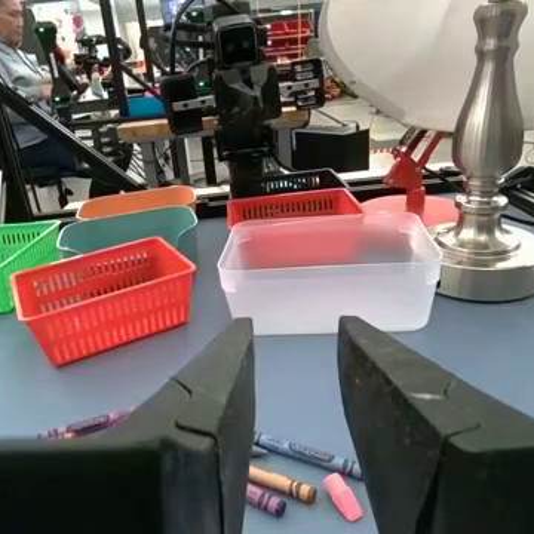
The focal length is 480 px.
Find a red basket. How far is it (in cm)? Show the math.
Location: (106, 297)
Edge pixels: (28, 323), (192, 277)
Span in pixels = √((192 - 28)² + (323 - 277)²) = 170 px
Real span ≈ 13.9 cm
Depth = focal length × real span / span in pixels = 480 × 13.9 / 170 = 39.2 cm
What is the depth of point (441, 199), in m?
0.62
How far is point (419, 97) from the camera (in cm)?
41.5
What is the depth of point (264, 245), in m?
0.52
